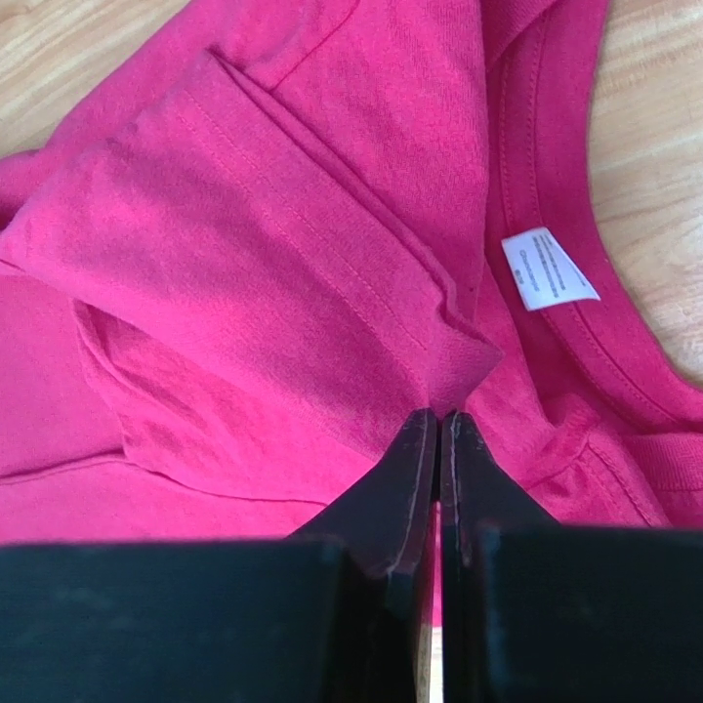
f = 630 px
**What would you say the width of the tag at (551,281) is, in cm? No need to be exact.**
2 cm, roughly.

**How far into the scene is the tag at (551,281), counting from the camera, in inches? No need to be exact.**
Maybe 8 in.

